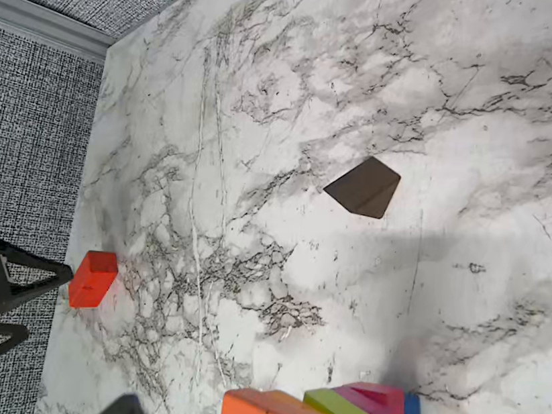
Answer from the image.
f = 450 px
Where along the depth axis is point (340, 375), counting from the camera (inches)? Estimated at 10.9 in.
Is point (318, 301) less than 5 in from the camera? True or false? False
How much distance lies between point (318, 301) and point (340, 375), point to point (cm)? ~4.5 cm
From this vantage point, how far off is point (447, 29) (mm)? The depth is 245 mm.
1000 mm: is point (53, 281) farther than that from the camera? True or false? False
